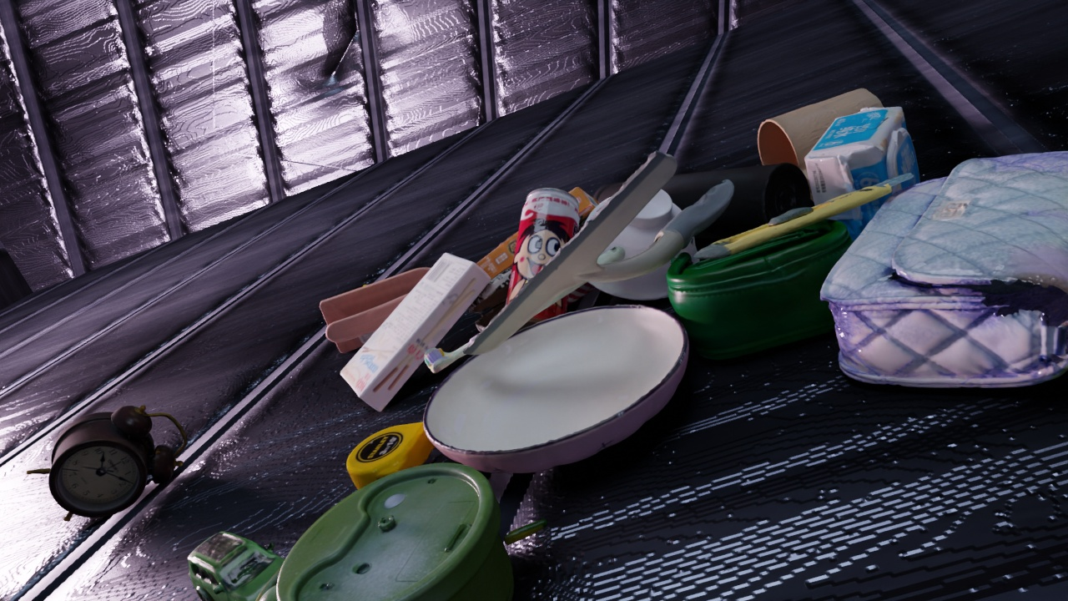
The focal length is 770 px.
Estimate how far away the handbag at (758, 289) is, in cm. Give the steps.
Opposite edges: (666, 282), (852, 240)
Real size ~ 13.8 cm
Size in the image = sqrt((852 - 666)**2 + (282 - 240)**2) = 191 px
Distance = focal length * real size / size in the image = 770 * 13.8 / 191 = 55.6 cm
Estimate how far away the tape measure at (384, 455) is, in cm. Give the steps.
Opposite edges: (346, 468), (427, 437)
Real size ~ 6.2 cm
Size in the image = sqrt((427 - 346)**2 + (468 - 437)**2) = 87 px
Distance = focal length * real size / size in the image = 770 * 6.2 / 87 = 54.9 cm
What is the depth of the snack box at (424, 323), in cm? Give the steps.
Opposite edges: (470, 260), (357, 396)
Real size ~ 16.4 cm
Size in the image = sqrt((470 - 357)**2 + (396 - 260)**2) = 177 px
Distance = focal length * real size / size in the image = 770 * 16.4 / 177 = 71.3 cm
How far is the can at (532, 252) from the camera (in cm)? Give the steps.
Opposite edges: (554, 188), (532, 323)
Real size ~ 12.0 cm
Size in the image = sqrt((554 - 532)**2 + (323 - 188)**2) = 137 px
Distance = focal length * real size / size in the image = 770 * 12.0 / 137 = 67.4 cm
